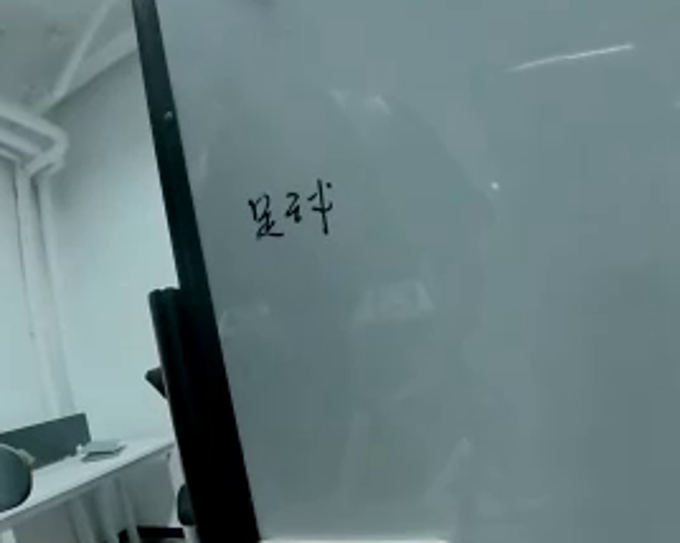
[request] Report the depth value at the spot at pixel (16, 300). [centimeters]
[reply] Somewhere near 187.9 cm.
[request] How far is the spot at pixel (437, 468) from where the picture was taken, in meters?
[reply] Approximately 0.183 m.
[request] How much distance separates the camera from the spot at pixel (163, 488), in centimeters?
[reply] The camera is 201.6 cm from the spot at pixel (163, 488).
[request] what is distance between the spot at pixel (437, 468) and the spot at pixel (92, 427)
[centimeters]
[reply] ~271.1 cm
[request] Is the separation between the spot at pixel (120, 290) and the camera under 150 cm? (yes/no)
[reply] No.
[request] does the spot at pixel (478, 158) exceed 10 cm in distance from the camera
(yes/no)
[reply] Yes.
